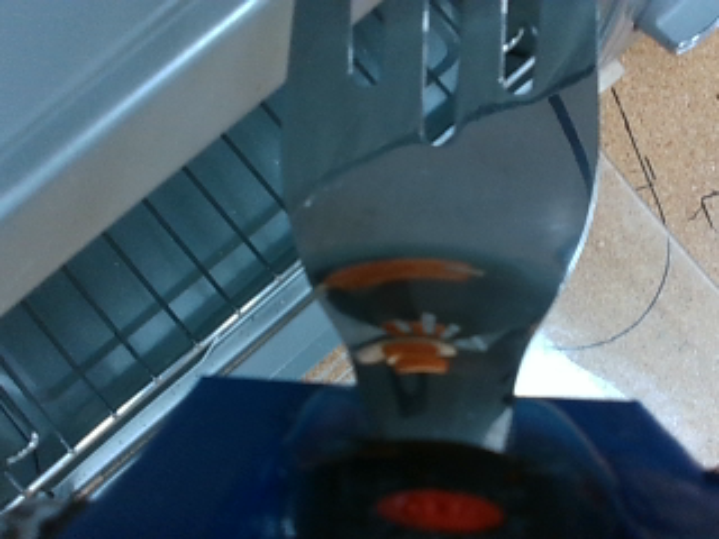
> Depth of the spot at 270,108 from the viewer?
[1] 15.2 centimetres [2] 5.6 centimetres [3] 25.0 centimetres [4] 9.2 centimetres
[3] 25.0 centimetres
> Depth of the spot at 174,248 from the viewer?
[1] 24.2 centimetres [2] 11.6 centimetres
[1] 24.2 centimetres
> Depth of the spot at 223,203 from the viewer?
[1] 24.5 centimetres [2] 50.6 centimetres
[1] 24.5 centimetres
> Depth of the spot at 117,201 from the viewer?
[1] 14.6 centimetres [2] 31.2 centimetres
[1] 14.6 centimetres
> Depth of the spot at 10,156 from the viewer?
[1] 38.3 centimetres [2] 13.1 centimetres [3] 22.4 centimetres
[2] 13.1 centimetres
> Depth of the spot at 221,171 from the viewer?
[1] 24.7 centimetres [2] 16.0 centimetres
[1] 24.7 centimetres
